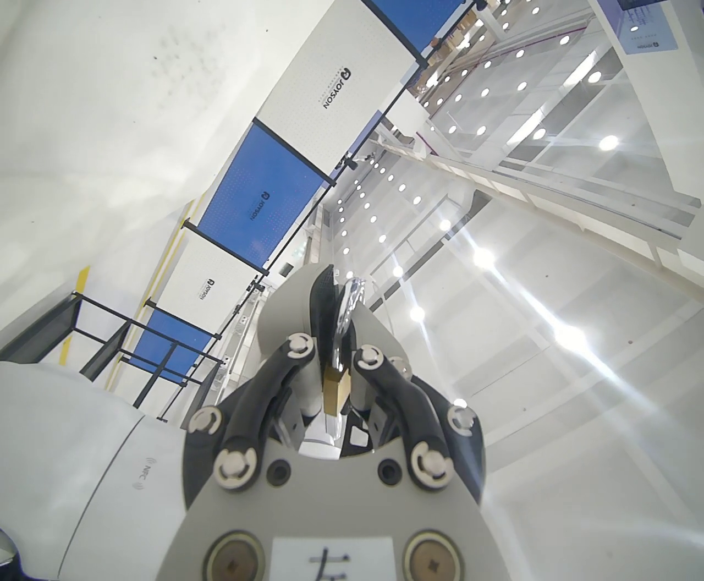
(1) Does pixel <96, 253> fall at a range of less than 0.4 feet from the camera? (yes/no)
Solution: No
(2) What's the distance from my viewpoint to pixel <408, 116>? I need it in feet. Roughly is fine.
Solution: 28 feet
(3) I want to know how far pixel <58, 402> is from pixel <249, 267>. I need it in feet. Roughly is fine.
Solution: 12 feet
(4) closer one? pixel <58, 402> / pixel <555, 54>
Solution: Pixel <58, 402>
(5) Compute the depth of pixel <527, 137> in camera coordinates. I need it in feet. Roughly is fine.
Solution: 24 feet
